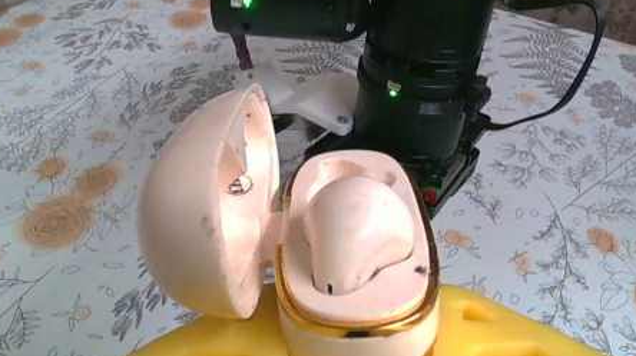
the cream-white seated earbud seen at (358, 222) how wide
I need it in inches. Roughly 0.6 inches.
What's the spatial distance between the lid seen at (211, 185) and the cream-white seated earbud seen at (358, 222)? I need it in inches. It's about 0.7 inches.
